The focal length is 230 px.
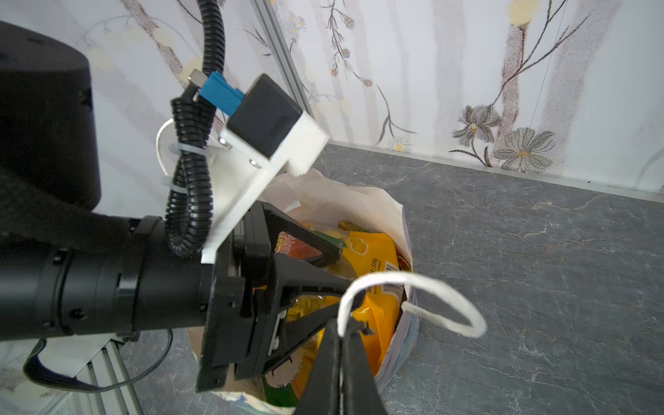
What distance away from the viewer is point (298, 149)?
4.87 inches

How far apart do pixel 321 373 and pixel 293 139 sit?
0.311 ft

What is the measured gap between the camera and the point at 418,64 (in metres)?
0.502

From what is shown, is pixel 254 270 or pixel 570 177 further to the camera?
pixel 570 177

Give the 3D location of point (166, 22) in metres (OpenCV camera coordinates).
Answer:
(-0.351, -0.333, 0.471)

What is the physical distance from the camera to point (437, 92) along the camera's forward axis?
518 mm

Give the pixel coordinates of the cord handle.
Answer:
[448,291]

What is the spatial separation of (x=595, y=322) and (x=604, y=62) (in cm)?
35.4

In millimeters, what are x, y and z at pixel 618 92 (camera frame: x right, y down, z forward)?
(431, -155, 363)

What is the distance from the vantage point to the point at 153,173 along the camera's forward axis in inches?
20.15

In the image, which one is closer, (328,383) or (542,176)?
(328,383)

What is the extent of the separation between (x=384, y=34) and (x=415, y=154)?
28.6cm

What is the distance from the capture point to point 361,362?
7.4cm

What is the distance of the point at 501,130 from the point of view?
0.493 meters

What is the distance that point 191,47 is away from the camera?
0.512 m

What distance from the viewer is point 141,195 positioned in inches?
19.85

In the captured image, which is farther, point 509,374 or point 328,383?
point 509,374

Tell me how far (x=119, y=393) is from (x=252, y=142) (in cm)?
61.0
